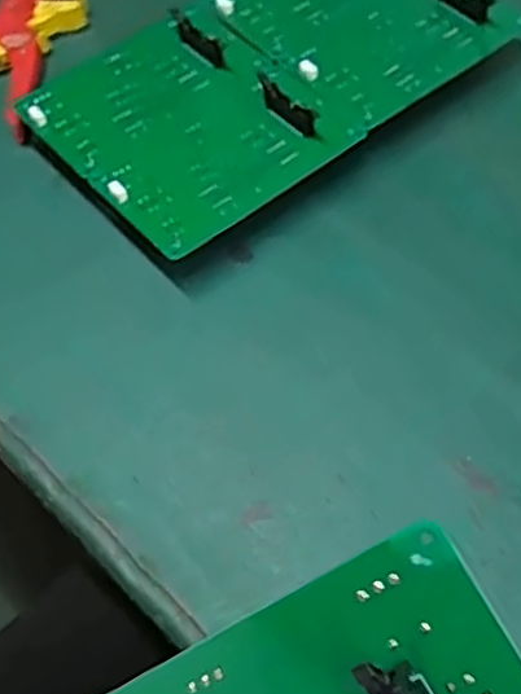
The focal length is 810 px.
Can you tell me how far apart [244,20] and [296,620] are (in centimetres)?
56.2

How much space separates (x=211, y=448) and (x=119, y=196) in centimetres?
19.2

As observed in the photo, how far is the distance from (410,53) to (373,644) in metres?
0.526

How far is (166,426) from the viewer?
493 millimetres

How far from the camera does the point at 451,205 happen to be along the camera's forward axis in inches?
22.59

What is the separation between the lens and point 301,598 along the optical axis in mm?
210

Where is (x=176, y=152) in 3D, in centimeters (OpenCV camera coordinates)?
(-5.6, -12.8, 59.4)

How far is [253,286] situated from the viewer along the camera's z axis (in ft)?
1.803

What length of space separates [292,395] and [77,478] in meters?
0.137

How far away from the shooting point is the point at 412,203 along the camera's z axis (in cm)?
57.5

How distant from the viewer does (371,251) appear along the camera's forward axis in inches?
21.85

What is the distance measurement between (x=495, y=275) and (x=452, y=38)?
20.7cm

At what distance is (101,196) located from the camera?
57.8 centimetres

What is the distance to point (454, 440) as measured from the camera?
458 mm

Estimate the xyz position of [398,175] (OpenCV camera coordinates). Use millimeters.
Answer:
(98, -116, 593)

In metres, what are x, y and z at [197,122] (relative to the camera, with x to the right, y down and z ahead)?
(-0.042, -0.152, 0.611)

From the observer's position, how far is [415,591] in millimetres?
199

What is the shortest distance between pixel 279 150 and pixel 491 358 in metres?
0.209
